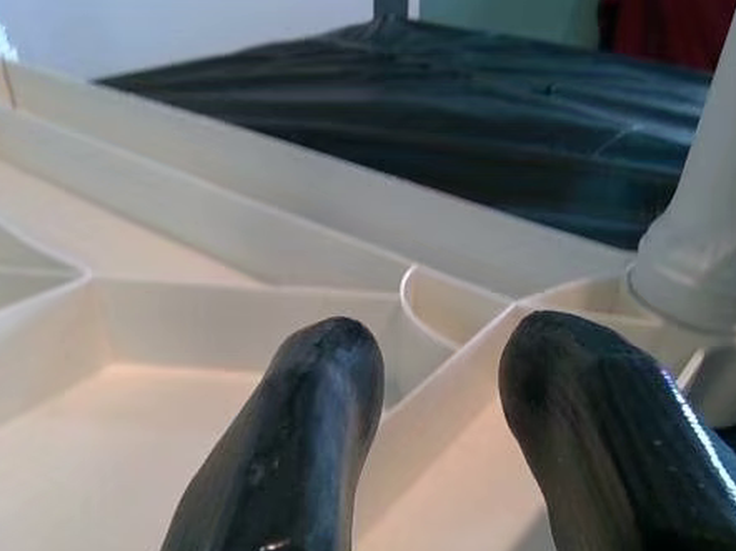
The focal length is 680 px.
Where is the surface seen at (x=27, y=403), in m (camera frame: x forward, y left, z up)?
(0.174, 0.088, -0.033)

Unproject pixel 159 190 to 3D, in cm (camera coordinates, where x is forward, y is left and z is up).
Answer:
(27.0, 8.2, 3.3)

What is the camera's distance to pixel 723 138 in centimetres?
18.2

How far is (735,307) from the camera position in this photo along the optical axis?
18.6 centimetres

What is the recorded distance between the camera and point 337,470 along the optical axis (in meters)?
0.065

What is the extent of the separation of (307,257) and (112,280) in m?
0.065

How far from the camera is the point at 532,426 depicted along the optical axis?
0.086 m

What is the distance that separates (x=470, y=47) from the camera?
0.794m

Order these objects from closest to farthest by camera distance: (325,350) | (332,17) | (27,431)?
1. (325,350)
2. (27,431)
3. (332,17)

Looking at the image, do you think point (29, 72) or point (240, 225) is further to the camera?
point (29, 72)

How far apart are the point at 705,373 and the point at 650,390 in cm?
14.5

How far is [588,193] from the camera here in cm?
36.6

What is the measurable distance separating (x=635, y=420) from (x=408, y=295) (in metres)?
0.136

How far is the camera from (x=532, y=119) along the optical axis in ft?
1.651

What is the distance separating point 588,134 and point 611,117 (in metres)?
0.051

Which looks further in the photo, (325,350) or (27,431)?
(27,431)

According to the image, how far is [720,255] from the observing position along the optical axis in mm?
186

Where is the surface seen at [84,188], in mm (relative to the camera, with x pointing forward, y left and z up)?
(306, 126, 38)

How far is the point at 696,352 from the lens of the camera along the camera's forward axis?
0.188 meters

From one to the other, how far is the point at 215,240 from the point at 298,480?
8.00 inches

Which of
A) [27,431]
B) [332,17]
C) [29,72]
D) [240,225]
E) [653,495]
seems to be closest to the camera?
[653,495]

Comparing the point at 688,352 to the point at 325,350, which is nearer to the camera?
the point at 325,350

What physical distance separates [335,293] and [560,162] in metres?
0.274
